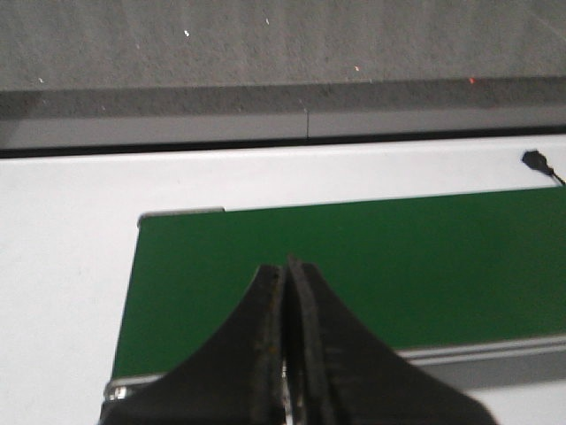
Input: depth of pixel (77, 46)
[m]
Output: 0.509
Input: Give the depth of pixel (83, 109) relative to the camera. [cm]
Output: 54.6
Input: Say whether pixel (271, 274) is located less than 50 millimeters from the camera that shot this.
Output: No
